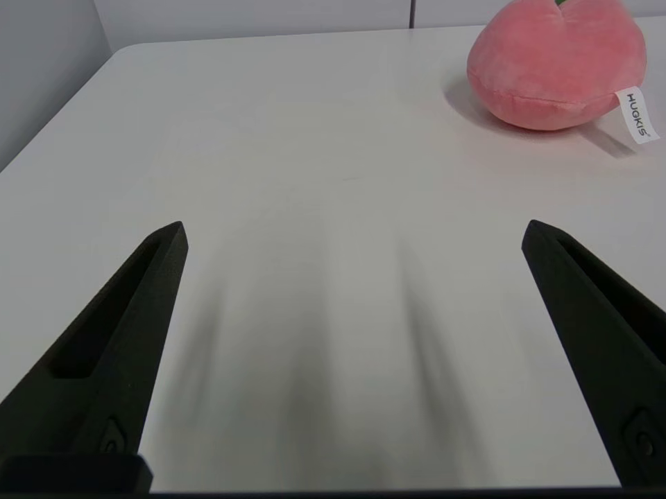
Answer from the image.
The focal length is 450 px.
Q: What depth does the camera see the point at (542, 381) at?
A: 19.8 cm
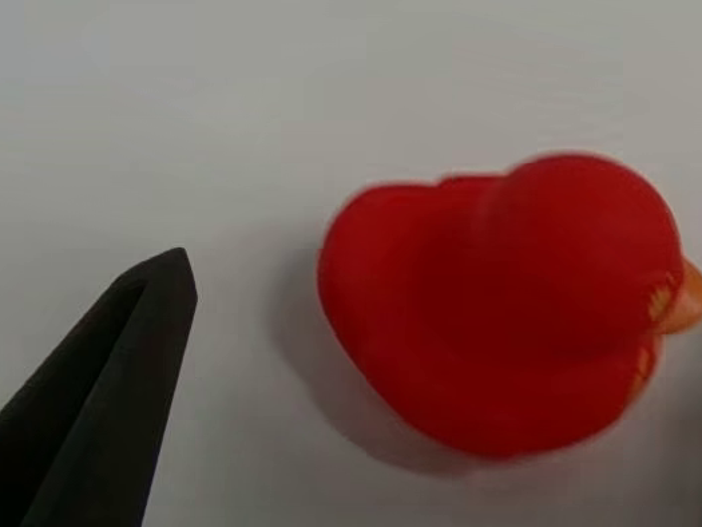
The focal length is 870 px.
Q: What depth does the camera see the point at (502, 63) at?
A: 17.3 cm
